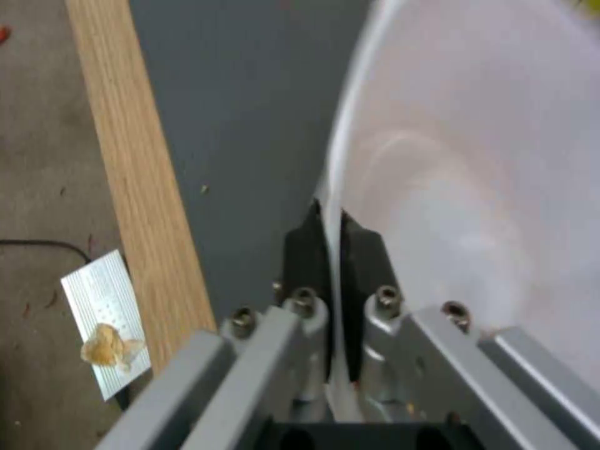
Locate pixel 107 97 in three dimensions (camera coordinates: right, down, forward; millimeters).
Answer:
(-122, -60, 189)

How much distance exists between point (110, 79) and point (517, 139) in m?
0.26

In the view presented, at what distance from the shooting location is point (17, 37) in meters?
0.90

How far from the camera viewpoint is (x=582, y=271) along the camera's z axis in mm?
182

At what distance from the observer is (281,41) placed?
25.7cm

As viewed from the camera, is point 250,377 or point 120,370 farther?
point 120,370

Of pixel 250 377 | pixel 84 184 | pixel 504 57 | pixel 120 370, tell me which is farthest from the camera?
pixel 84 184

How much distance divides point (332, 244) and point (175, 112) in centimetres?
14.4

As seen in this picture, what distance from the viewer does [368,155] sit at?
187 mm

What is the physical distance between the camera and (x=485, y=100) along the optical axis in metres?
0.18

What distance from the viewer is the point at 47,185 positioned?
802 mm

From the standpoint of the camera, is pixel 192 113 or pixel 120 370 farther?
pixel 120 370

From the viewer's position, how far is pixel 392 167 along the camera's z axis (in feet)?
0.64

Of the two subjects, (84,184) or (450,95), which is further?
(84,184)

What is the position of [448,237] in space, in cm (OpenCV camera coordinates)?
(10.0, 0.7, 20.5)

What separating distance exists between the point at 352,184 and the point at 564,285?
0.463 feet

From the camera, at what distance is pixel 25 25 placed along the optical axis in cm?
91.6

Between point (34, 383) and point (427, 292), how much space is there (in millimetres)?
861

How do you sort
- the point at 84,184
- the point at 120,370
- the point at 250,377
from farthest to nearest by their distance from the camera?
the point at 84,184, the point at 120,370, the point at 250,377

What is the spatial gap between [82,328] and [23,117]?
1.648 ft

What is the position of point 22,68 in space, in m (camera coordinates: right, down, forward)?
(-0.809, -0.339, 0.874)

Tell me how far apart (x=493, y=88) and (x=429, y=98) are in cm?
3.8

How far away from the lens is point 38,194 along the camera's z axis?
0.79 metres
